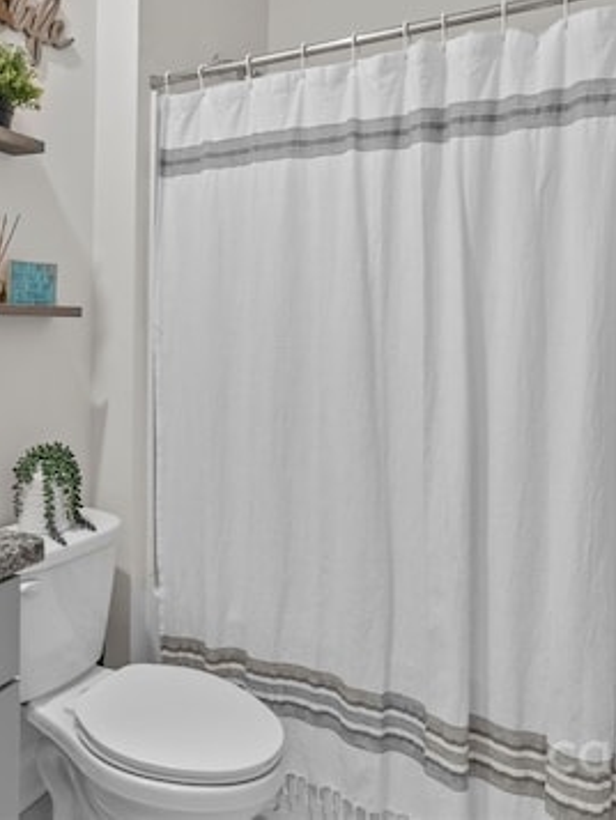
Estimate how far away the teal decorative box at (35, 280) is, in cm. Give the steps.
Opposite edges: (7, 283), (58, 283)
Real size ~ 12.5 cm
Apparent size = 58 - 7 = 51 px
Focal length ~ 710 px
Depth = focal length * real size / apparent size = 710 * 12.5 / 51 = 174.0 cm
